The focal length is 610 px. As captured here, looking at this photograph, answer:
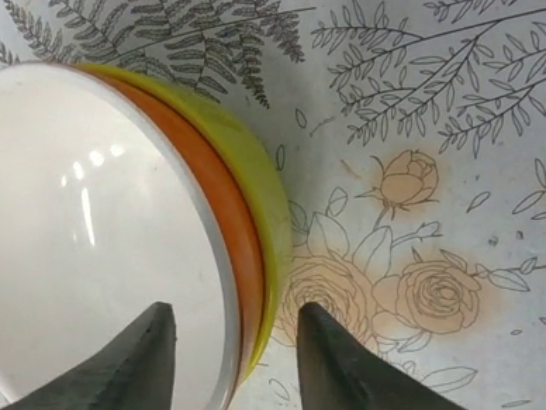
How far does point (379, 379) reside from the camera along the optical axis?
3.66 inches

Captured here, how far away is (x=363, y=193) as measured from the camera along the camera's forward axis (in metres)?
0.20

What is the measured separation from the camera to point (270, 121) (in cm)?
20.6

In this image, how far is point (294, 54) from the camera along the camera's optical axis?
0.20 metres

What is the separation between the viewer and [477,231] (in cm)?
18.8

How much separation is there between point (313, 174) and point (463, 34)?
0.06m

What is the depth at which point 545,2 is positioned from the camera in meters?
0.16

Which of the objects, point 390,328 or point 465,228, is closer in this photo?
point 465,228

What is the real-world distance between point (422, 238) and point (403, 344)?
0.04 metres

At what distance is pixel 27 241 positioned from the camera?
207 millimetres

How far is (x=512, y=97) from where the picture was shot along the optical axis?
0.17m

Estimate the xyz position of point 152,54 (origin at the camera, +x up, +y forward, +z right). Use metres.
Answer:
(0.053, 0.218, -0.043)

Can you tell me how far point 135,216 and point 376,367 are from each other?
0.14 m

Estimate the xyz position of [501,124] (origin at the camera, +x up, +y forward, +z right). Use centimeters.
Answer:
(2.2, 17.7, 6.4)

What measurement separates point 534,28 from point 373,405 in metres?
0.12

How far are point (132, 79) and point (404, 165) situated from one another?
8.6 cm

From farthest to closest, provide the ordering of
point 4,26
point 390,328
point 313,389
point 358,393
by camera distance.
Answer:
point 4,26, point 390,328, point 313,389, point 358,393

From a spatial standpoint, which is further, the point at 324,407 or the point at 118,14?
the point at 118,14

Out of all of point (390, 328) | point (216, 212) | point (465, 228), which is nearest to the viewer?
point (216, 212)

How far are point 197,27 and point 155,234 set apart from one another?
74 mm

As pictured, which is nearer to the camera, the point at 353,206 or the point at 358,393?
the point at 358,393

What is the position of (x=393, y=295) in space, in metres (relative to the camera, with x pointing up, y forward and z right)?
(-0.031, 0.206, 0.040)

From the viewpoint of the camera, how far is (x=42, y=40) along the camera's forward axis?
23.6cm
